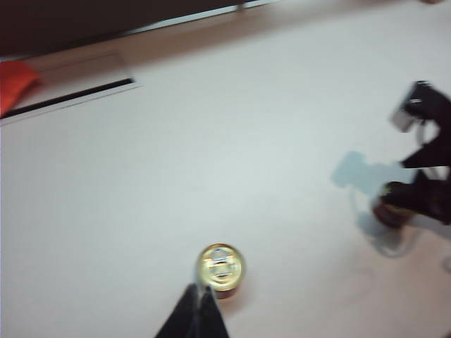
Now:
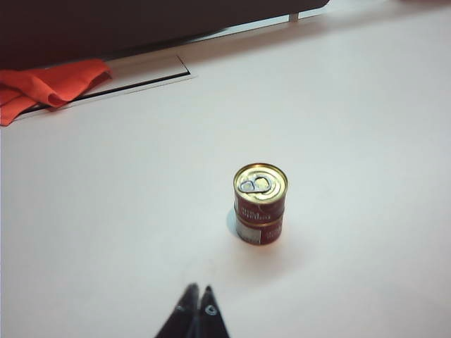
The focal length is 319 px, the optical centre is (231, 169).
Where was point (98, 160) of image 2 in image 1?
[40, 203]
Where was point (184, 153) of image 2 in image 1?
[136, 190]
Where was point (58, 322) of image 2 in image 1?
out of view
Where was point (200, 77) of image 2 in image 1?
[144, 85]
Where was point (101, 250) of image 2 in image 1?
[59, 317]
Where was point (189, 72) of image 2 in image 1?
[131, 80]
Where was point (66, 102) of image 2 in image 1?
out of view
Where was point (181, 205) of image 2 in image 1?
[138, 257]
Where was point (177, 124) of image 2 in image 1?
[125, 153]
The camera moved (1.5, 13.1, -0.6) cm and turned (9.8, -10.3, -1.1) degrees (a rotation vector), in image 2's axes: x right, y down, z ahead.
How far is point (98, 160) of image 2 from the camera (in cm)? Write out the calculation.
In image 1: (40, 203)
Lens distortion: small
Corrected for the turn = (40, 203) rotated by (-9.8, 10.3, 1.1) degrees = (106, 251)
Parallax in y = 251 − 160 = 91 px
Pixels from centre = 251 − 169 = 82 px
Depth = (focal length × move down − pixels from centre × move ahead) ÷ parallax = (319 × 13.1 − 82 × (-0.6)) ÷ 91 = (4178.9 − (-49.2)) ÷ 91 = 4228.1 ÷ 91 = 46.5 cm
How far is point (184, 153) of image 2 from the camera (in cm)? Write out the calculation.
In image 1: (136, 190)
Lens distortion: small
Corrected for the turn = (136, 190) rotated by (-9.8, 10.3, 1.1) degrees = (194, 243)
Parallax in y = 243 − 153 = 90 px
Pixels from centre = 243 − 169 = 74 px
Depth = (focal length × move down − pixels from centre × move ahead) ÷ parallax = (319 × 13.1 − 74 × (-0.6)) ÷ 90 = (4178.9 − (-44.4)) ÷ 90 = 4223.3 ÷ 90 = 46.9 cm
